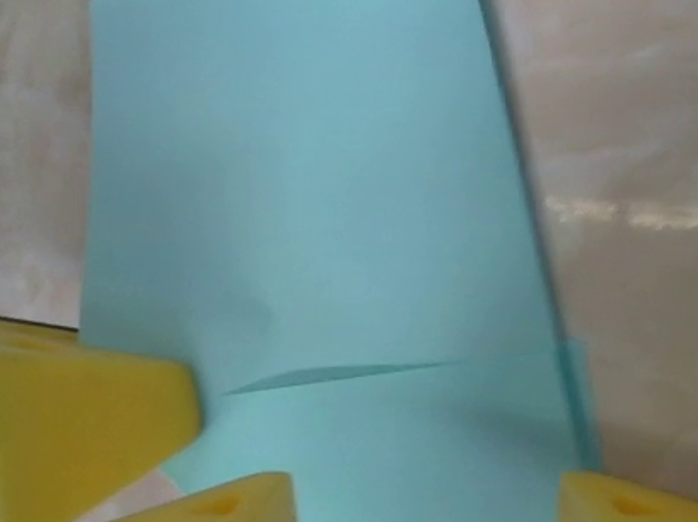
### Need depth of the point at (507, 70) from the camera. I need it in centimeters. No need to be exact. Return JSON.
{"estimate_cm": 10}

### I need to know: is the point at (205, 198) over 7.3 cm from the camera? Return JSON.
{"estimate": true}

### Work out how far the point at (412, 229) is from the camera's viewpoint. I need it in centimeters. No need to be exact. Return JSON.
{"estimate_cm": 12}

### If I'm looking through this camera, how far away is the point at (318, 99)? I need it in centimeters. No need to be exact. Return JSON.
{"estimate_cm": 13}

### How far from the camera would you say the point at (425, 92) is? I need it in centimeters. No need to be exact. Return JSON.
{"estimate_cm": 11}

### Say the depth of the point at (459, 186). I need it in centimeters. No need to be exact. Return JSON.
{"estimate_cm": 11}

